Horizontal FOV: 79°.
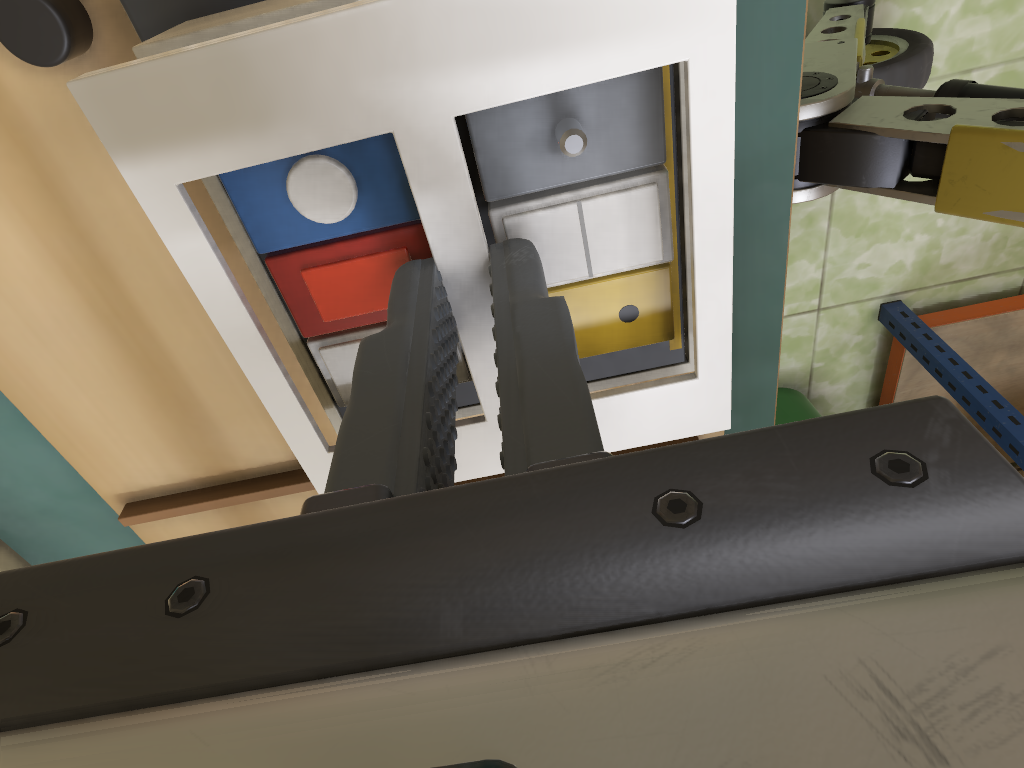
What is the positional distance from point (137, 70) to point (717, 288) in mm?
127

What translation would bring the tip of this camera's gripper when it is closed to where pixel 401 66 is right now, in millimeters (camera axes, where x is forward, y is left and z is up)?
(-35, 11, 35)

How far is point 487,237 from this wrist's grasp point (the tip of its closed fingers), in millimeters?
24

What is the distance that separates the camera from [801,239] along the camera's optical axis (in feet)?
3.729

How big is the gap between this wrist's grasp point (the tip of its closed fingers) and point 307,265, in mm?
43

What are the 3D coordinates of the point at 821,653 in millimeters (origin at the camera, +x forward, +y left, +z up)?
(46, -23, -20)

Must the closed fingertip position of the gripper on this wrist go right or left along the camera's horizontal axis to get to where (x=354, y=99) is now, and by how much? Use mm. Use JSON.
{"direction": "left", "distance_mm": 20}

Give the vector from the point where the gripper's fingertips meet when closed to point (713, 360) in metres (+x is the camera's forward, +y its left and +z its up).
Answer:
(0.012, -0.062, -0.017)

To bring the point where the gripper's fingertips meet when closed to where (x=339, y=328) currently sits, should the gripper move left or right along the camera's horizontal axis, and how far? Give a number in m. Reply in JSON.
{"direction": "left", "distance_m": 0.037}

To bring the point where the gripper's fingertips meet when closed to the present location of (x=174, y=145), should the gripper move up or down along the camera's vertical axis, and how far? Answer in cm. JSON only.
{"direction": "up", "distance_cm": 2.3}

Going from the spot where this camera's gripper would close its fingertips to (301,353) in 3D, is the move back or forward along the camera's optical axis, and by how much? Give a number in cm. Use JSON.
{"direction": "forward", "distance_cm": 3.7}

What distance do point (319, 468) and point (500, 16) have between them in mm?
124

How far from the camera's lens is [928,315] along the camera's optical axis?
1182mm

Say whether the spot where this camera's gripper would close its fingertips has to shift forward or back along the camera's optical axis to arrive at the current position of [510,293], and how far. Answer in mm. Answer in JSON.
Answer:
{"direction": "back", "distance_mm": 27}

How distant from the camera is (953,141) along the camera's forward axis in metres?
0.461

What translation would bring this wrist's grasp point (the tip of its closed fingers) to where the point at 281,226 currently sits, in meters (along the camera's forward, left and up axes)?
(0.000, 0.046, 0.014)

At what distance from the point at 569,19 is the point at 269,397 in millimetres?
112

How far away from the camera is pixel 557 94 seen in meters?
0.136

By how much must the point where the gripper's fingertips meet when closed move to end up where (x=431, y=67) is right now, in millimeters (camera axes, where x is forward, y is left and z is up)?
(-35, 5, 35)

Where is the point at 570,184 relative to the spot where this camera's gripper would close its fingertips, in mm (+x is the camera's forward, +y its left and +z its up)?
(2, -24, 25)
